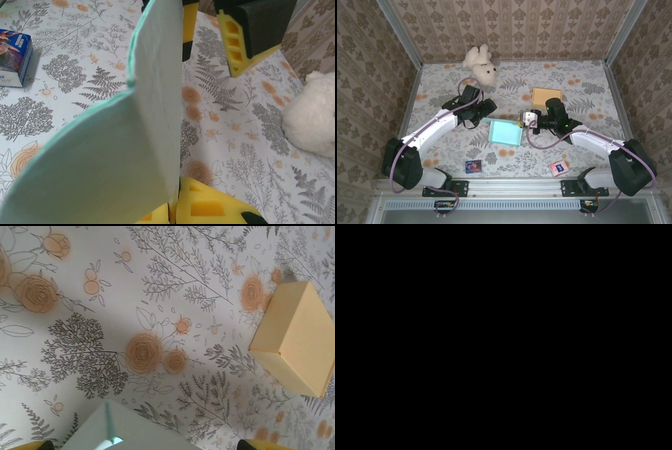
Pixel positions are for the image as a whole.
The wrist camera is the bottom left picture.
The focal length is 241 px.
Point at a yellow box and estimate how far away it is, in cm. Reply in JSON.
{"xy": [295, 338], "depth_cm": 29.6}
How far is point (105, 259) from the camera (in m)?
0.20
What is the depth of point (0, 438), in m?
0.18
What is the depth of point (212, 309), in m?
0.27
